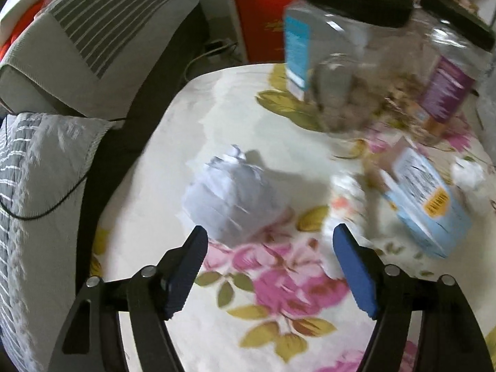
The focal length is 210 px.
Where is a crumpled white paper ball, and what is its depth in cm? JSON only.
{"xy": [234, 195], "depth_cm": 13.9}
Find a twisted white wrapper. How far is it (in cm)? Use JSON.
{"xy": [347, 195], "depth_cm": 16.6}
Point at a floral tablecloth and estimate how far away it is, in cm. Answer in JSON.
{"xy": [275, 308], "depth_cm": 16.4}
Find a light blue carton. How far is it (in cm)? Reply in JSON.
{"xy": [429, 209], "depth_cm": 15.5}
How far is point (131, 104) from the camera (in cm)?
39.2
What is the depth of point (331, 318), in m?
0.154
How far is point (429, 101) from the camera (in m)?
0.168
